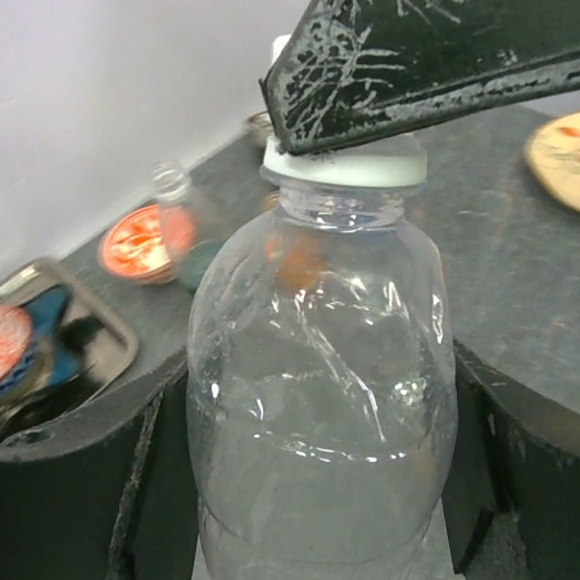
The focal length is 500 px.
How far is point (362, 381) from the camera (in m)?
0.086
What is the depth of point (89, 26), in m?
0.606
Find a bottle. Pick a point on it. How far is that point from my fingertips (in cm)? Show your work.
Where the fingertips would meet: pixel (326, 342), depth ≈ 14.9 cm
Bottle: pixel (194, 229), depth ≈ 43.5 cm
Forward = object depth - fingertip depth = 43.5 - 14.9 = 28.6 cm
Right of the fingertips ≈ -11.8 cm
Down from the fingertips ≈ -6.2 cm
Distance = √(forward² + right² + down²) = √(28.6² + (-11.8)² + (-6.2)²) = 31.6 cm
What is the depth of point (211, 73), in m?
0.752
